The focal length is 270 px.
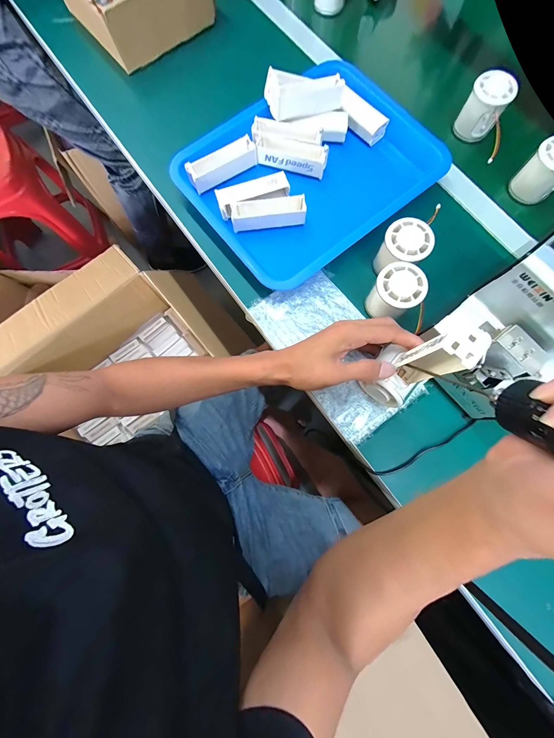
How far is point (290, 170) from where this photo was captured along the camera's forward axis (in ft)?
1.32

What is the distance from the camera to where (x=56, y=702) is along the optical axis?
5.51 inches

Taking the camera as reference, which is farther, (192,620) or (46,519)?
(192,620)

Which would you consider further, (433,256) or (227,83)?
(227,83)

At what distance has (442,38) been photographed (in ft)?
2.46

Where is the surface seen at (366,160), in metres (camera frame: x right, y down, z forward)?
(0.141, -0.329, 0.426)

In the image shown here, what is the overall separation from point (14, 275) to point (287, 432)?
1.10 m

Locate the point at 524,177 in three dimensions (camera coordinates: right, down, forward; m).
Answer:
(0.363, -0.281, 0.397)

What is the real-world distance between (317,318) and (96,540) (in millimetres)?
324

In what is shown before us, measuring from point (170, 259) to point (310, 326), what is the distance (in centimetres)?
104.0

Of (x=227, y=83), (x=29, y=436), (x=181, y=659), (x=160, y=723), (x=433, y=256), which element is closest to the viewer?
(x=160, y=723)

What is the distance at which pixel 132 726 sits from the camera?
0.500 ft

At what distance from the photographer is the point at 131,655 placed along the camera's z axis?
0.18 metres

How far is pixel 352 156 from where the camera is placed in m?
0.42

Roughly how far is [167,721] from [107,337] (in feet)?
2.89

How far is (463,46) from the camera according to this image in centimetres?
77.9

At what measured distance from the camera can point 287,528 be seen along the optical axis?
50.2 cm

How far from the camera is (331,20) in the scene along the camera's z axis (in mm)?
521

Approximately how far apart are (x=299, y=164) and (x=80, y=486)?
48.1 centimetres

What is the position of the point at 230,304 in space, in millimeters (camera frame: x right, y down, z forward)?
(-162, -226, 939)

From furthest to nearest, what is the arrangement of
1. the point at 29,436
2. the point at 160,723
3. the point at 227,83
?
the point at 227,83, the point at 29,436, the point at 160,723

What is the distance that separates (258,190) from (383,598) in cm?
47.1
